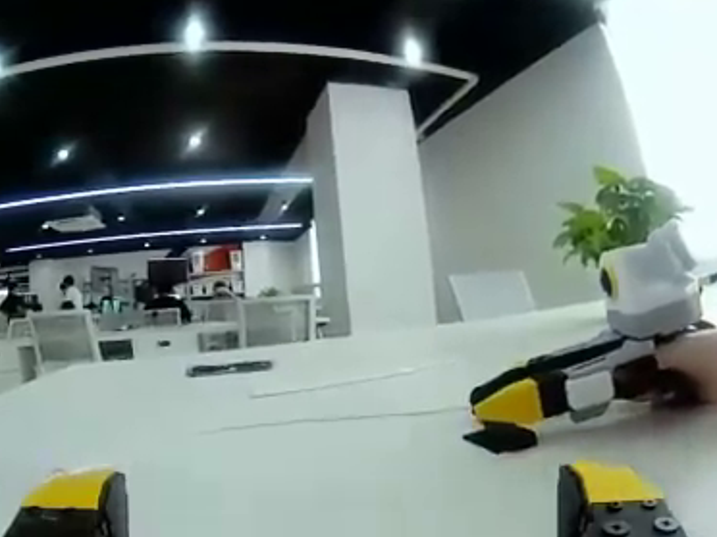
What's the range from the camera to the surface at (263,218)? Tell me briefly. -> Roughly 5.23 m.
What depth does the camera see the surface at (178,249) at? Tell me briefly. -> Roughly 5.11 m.
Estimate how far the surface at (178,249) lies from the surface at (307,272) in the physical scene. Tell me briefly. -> About 1.83 m.
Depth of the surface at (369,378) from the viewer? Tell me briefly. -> Roughly 0.45 m from the viewpoint.
